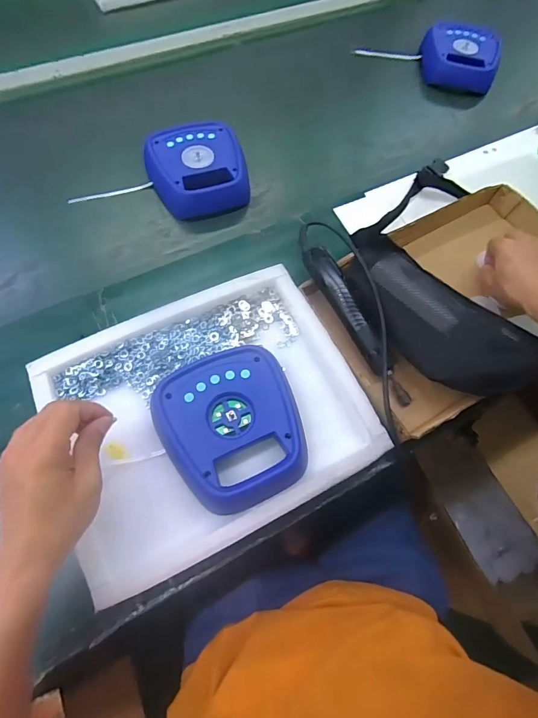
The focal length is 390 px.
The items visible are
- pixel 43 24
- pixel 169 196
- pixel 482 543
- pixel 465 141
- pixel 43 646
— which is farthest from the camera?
pixel 482 543

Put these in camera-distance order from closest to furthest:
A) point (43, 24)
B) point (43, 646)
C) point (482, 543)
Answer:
point (43, 646)
point (43, 24)
point (482, 543)

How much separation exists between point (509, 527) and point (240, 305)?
2.968 feet

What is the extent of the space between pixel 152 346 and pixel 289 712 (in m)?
0.411

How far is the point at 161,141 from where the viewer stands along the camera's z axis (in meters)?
0.646

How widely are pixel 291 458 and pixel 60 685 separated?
66.2cm

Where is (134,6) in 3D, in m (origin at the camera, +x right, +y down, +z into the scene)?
(-0.296, -0.776, 0.859)

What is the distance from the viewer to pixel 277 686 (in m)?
0.390

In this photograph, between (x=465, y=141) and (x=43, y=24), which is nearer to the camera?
(x=465, y=141)

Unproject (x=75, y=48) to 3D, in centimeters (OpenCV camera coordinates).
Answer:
(-41.9, -67.3, 84.5)

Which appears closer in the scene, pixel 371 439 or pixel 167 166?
pixel 371 439

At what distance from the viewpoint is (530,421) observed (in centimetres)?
92.9

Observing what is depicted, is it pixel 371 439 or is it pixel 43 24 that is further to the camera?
pixel 43 24

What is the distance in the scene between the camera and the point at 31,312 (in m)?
0.538

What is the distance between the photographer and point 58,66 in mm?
755

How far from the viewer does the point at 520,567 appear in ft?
3.091

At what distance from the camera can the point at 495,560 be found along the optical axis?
983 millimetres

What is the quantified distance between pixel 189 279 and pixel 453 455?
826 millimetres

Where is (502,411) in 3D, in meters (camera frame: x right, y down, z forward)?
(0.581, 0.131, 0.969)

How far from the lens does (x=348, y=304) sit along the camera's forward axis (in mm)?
534

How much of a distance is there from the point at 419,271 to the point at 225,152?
368mm

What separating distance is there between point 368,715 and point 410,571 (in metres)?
0.252

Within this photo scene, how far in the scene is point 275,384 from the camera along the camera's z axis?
461mm
